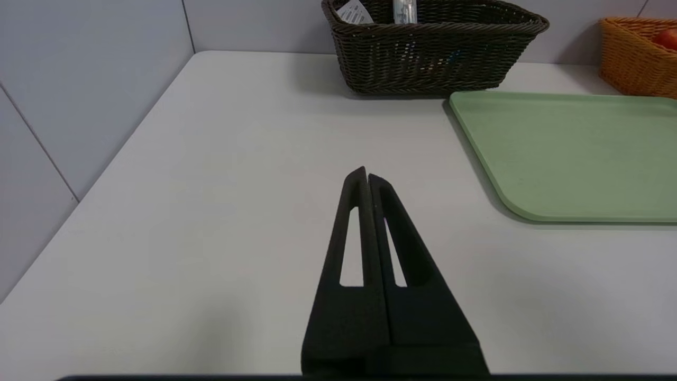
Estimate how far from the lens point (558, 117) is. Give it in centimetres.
~49.6 cm

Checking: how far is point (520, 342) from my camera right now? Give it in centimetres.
~24.7 cm

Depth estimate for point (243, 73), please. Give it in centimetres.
~57.0 cm

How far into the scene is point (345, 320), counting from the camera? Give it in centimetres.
~5.8 cm

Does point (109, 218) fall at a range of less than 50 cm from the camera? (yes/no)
yes

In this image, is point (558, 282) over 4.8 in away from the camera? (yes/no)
yes

